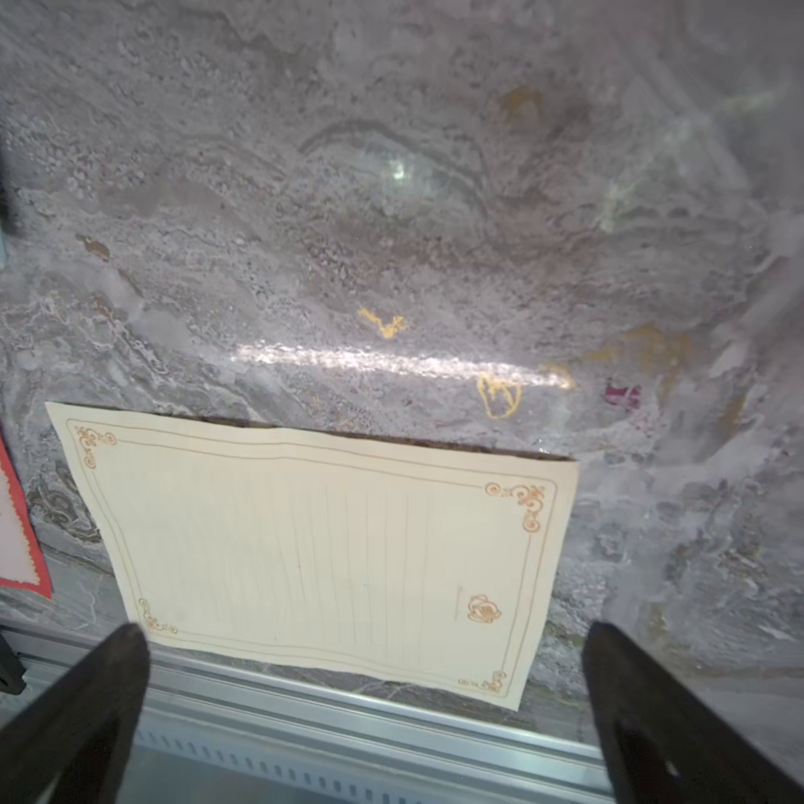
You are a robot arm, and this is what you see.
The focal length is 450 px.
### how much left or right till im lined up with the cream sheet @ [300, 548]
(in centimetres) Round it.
left: 3

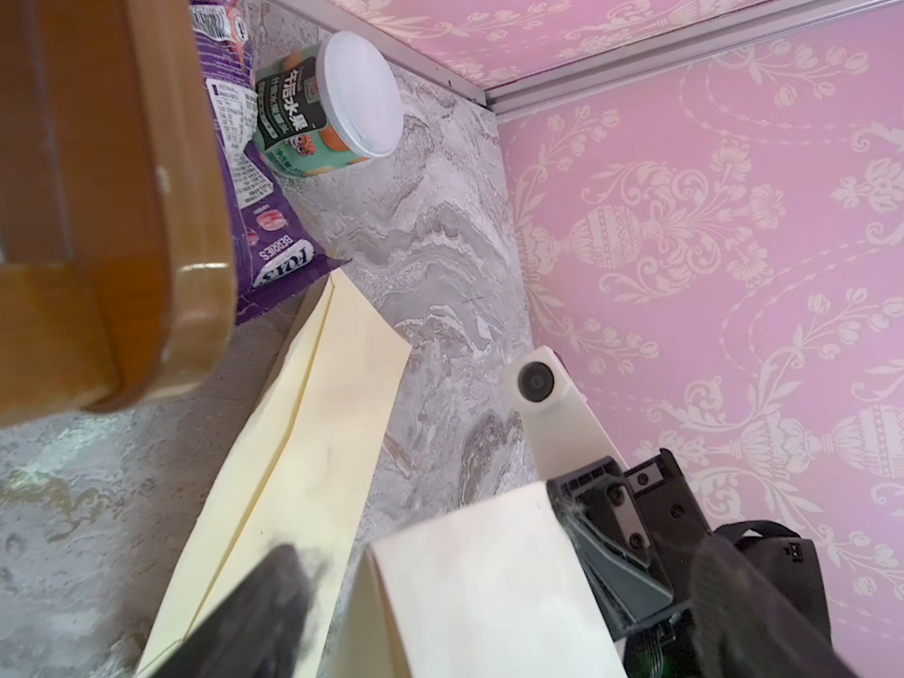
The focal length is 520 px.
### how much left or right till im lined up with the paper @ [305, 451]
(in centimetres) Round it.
left: 12

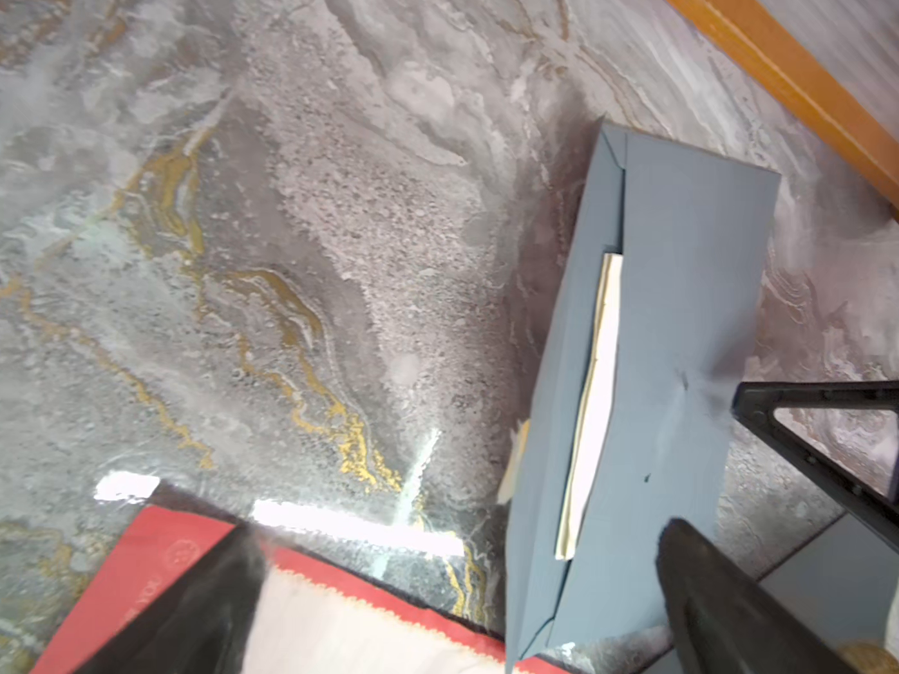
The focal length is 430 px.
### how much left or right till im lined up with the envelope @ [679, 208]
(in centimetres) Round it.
right: 10

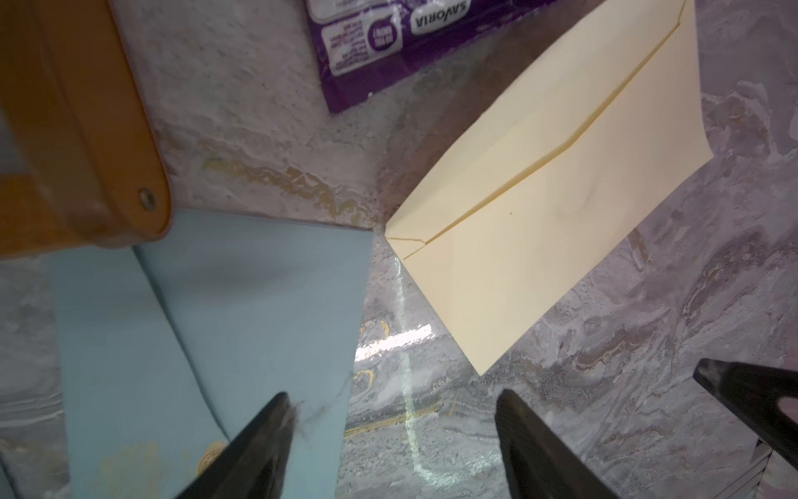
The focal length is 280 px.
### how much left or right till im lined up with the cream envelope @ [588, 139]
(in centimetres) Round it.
right: 11

